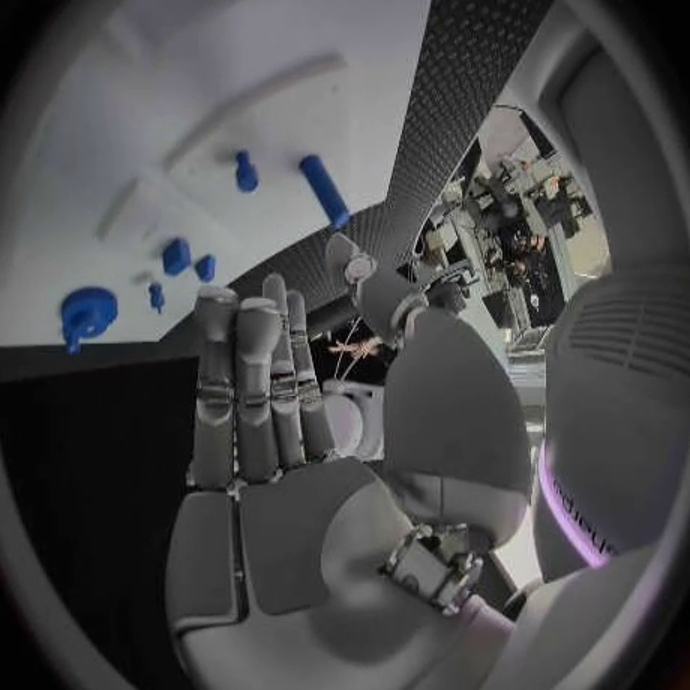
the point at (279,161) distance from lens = 11.5 centimeters
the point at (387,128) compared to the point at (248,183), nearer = the point at (248,183)
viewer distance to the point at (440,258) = 134.1 centimeters
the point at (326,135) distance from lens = 11.1 centimeters
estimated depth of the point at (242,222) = 15.3 centimeters
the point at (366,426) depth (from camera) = 33.0 centimeters
